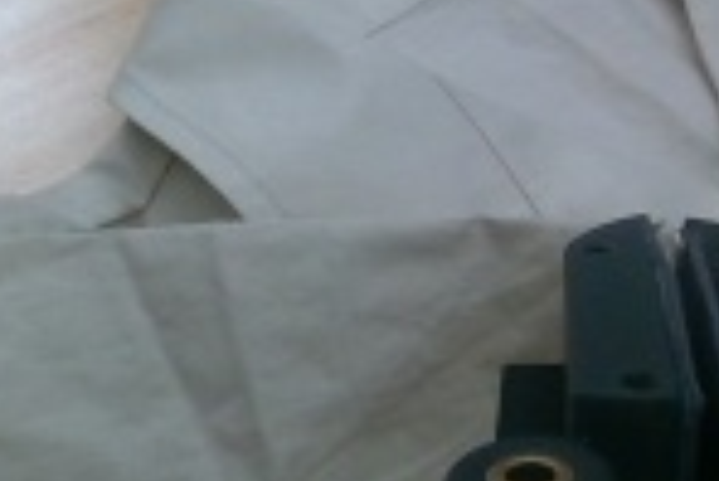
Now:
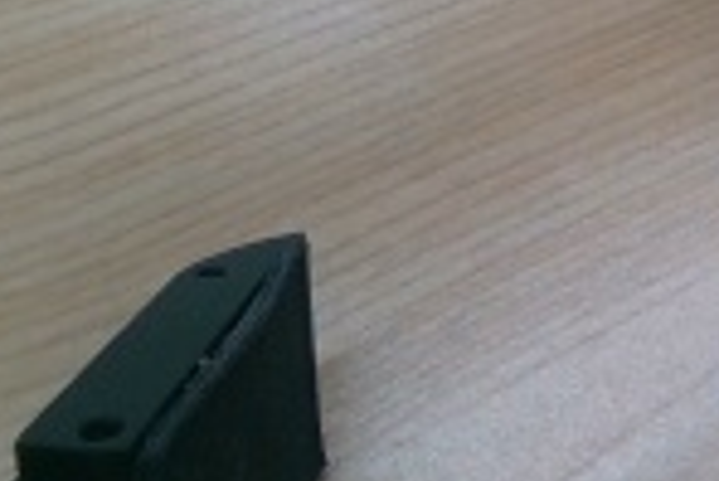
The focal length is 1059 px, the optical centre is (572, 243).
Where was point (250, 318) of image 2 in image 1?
on the gripper
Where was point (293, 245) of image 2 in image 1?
on the gripper
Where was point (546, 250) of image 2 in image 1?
out of view
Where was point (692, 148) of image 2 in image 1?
out of view
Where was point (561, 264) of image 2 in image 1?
out of view
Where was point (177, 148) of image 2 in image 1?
out of view
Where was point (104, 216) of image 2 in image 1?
out of view
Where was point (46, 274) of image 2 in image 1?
out of view
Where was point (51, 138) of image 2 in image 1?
out of view
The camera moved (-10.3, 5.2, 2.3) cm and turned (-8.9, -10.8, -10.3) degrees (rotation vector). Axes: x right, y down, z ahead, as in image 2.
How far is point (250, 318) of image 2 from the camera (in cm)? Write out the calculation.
In image 1: it moves with the camera, so can't triangulate
Depth ≈ 7.8 cm
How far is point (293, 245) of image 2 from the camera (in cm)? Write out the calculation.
In image 1: it moves with the camera, so can't triangulate
Depth ≈ 8.7 cm
